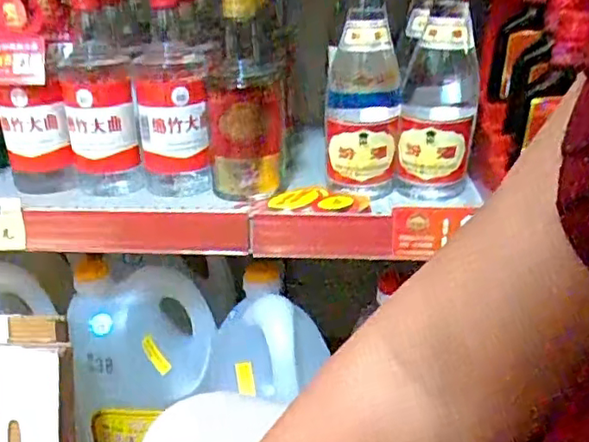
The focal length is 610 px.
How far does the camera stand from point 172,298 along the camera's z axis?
2.365 feet

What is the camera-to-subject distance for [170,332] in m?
0.718

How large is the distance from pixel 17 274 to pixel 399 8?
52.9 cm

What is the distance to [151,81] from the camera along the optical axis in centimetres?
63.6

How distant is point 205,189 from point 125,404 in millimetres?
275

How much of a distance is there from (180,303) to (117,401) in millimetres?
140

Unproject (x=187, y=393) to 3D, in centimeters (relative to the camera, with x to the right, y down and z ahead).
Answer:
(-13.3, 21.4, 73.4)

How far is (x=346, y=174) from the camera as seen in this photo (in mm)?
657

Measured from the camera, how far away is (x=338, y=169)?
25.89 inches

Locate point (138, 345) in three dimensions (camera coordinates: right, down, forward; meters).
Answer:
(-0.186, 0.148, 0.705)

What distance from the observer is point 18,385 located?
0.598 meters

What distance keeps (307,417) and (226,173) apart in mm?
384

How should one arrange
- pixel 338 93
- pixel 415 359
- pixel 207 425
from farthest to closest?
pixel 338 93 → pixel 207 425 → pixel 415 359

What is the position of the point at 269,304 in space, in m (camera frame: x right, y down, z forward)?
(-0.028, 0.090, 0.648)

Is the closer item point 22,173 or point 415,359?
point 415,359

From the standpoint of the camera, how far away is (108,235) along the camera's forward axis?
0.609 m

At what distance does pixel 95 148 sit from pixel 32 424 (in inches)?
11.79

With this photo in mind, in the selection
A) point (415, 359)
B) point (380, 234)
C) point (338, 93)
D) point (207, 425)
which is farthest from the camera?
point (338, 93)

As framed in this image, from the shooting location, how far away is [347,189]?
66.0cm

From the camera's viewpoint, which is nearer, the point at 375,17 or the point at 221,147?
the point at 375,17

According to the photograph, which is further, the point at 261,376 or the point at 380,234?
the point at 261,376

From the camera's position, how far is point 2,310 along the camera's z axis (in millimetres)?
735

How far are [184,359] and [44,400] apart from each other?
0.598 ft
